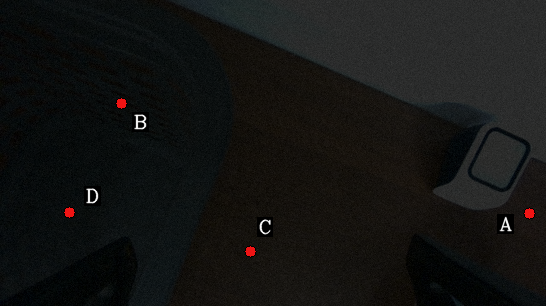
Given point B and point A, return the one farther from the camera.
Point A
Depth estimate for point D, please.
36.7 cm
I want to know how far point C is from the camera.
40.8 cm
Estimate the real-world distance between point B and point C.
26.2 cm
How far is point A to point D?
73.5 cm
